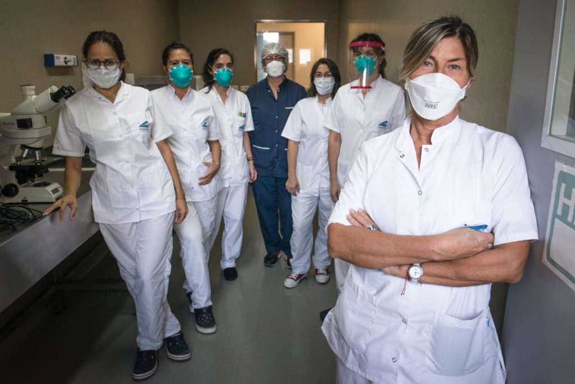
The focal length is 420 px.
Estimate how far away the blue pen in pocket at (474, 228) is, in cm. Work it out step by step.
Edge pixels: (465, 227), (487, 227)
True span ≈ 5.2 cm
Apparent span = 487 - 465 = 22 px
Depth = focal length · true span / apparent span = 420 · 5.2 / 22 = 99.3 cm
